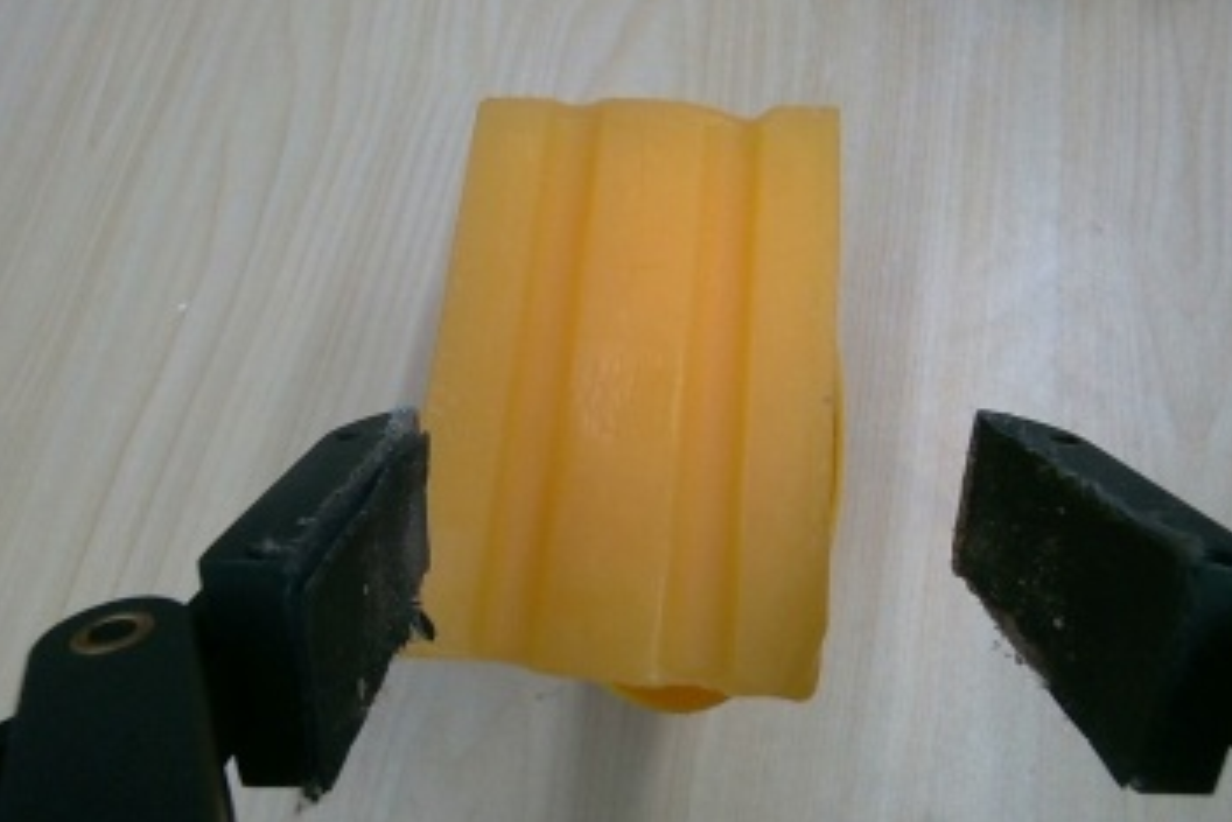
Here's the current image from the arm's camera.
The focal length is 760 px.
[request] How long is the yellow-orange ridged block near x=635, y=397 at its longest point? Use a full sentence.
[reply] At full length, the yellow-orange ridged block near x=635, y=397 measures close to 106 millimetres.
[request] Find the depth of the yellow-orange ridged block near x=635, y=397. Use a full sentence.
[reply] From the viewpoint of this photo, the yellow-orange ridged block near x=635, y=397 is 128 millimetres away.
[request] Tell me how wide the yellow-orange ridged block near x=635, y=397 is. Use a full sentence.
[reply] The yellow-orange ridged block near x=635, y=397 has a width of 70 millimetres.
